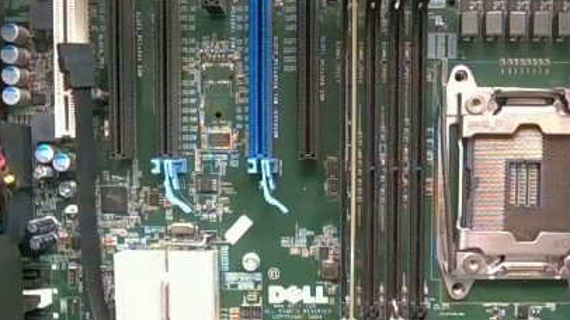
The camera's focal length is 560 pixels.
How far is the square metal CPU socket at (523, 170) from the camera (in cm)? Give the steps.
Actual size ≈ 8.3 cm
Edges: (523, 89), (523, 278)
Size in the image = 278 − 89 = 189 px
Depth = focal length × actual size / size in the image = 560 × 8.3 / 189 = 24.6 cm
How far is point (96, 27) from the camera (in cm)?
24.3
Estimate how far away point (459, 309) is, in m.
0.249
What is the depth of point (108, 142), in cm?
24.6
